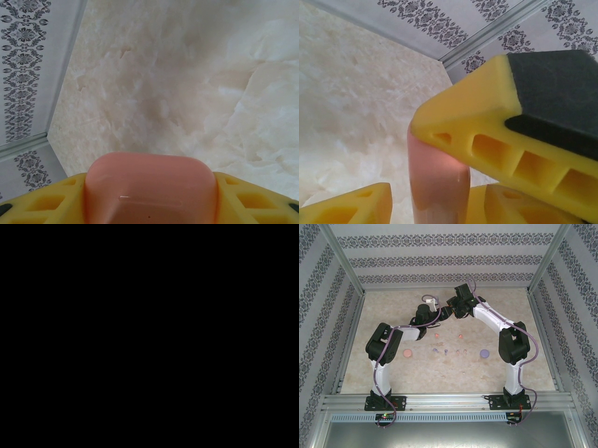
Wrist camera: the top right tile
Between the case at (437, 193) and the point at (497, 37), the distance is sixty-seven centimetres.
How much farther the point at (576, 43) is than the point at (407, 104) from the camera: nineteen centimetres.
Along the camera's viewing axis, the case at (437, 193) is seven centimetres out.
In camera coordinates, the point at (497, 37) has a depth of sixty-eight centimetres.
